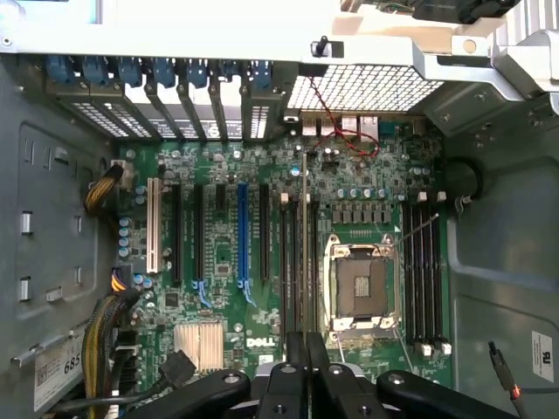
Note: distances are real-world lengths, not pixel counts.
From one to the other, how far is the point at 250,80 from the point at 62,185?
0.151 m

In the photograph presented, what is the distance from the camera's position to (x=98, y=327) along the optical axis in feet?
0.775

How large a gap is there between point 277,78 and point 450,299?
0.278 metres

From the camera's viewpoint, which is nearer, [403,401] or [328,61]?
[403,401]

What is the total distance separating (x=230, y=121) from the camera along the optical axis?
0.288 metres

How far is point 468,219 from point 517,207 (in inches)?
2.41

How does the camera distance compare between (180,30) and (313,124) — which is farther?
(313,124)

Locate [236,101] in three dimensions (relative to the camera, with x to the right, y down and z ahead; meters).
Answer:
(-0.031, -0.081, 0.249)

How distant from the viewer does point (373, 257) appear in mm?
344

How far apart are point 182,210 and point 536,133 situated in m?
0.294

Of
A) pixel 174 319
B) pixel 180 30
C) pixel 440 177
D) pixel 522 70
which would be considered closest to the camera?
pixel 180 30

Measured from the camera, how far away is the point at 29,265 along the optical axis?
0.202 m

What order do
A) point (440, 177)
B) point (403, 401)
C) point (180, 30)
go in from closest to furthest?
point (403, 401) → point (180, 30) → point (440, 177)

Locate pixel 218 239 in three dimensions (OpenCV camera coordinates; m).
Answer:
(-0.058, 0.025, 0.332)

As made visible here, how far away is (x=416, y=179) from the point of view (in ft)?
1.162

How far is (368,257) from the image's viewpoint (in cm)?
34.4

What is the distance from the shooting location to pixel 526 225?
0.852 feet

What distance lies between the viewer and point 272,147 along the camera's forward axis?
343mm

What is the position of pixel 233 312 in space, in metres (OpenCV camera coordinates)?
(-0.043, 0.095, 0.330)

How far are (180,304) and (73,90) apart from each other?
0.201 meters

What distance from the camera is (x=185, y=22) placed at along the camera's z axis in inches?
13.97

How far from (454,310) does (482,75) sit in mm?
229

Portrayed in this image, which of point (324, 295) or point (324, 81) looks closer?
point (324, 81)
